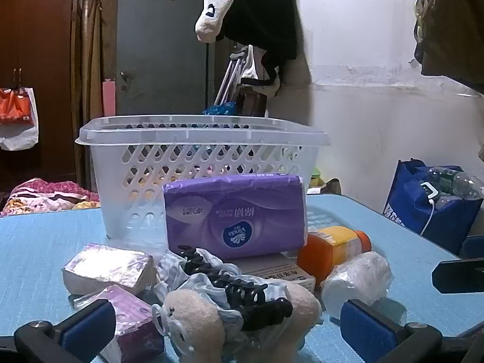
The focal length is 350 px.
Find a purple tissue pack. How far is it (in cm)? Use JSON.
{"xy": [234, 215], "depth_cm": 29.0}
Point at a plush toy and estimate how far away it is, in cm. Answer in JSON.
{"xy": [227, 332], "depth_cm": 17.2}
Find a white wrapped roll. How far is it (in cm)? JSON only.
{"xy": [355, 282], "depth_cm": 25.3}
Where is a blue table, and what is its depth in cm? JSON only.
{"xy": [28, 260], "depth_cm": 33.8}
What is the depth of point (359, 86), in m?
1.12
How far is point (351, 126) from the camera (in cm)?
119.7
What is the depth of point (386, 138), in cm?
103.7
